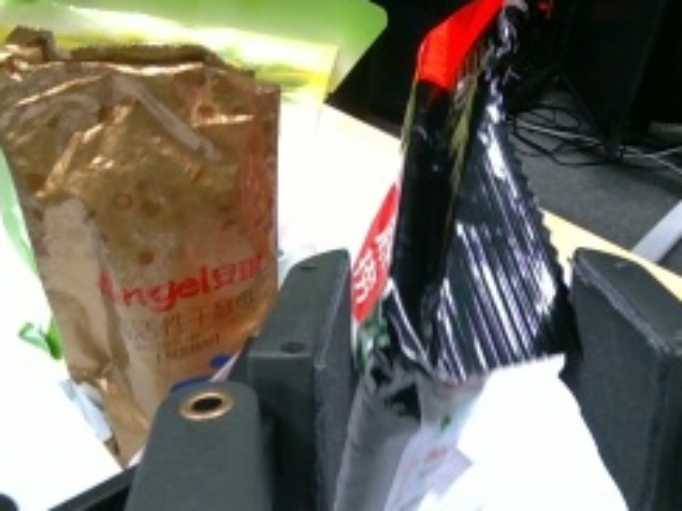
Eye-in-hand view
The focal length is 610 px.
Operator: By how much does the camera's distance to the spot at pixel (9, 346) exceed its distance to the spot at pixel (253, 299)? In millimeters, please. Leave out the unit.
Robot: 93
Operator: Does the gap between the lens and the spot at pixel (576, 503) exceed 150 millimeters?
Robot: Yes
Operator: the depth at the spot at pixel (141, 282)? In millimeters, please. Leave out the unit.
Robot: 220
